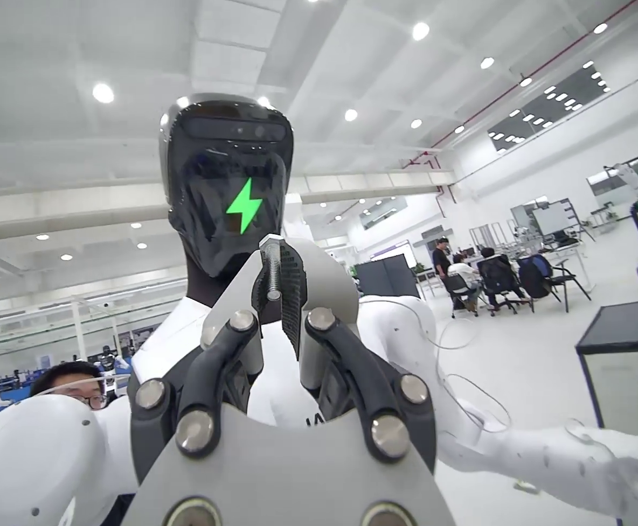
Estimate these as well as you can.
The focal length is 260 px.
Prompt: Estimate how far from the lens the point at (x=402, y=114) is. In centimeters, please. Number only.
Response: 507.4

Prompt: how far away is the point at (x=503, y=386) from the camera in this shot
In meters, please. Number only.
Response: 2.258

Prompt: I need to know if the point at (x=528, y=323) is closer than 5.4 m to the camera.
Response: Yes

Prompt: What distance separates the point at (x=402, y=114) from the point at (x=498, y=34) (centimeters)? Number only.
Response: 185.5

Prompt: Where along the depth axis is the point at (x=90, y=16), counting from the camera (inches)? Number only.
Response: 81.0

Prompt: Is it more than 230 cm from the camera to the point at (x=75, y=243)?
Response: Yes

